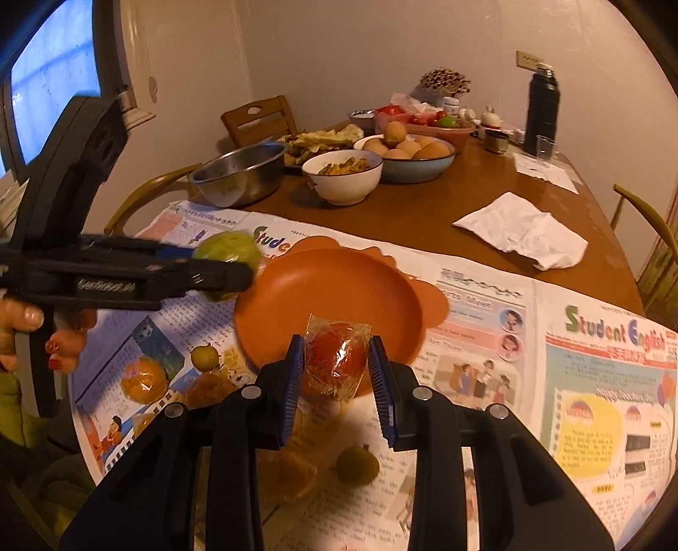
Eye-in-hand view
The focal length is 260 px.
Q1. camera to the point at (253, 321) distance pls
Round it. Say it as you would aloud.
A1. Twenty-one centimetres

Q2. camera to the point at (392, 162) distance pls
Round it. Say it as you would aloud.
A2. Thirty-five centimetres

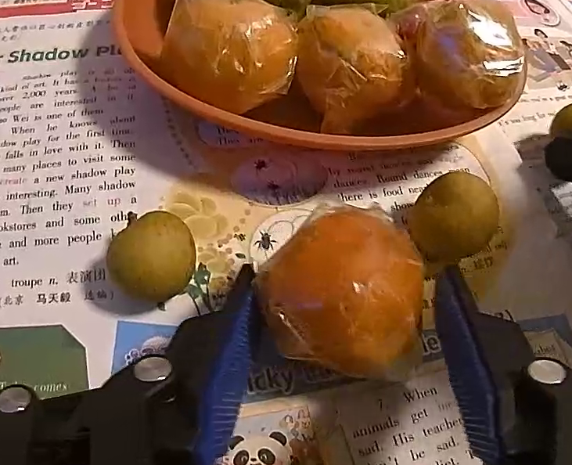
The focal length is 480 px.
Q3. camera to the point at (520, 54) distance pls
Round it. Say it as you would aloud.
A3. Thirteen centimetres

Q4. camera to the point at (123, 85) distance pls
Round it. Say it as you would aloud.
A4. Sixteen centimetres

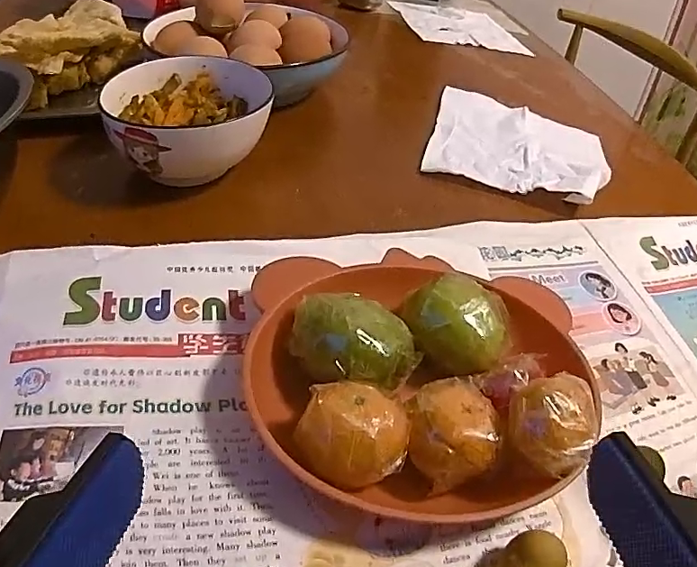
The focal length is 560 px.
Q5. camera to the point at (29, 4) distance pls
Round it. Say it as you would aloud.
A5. Sixty-three centimetres

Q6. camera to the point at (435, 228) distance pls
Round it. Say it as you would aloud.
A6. Thirty-five centimetres

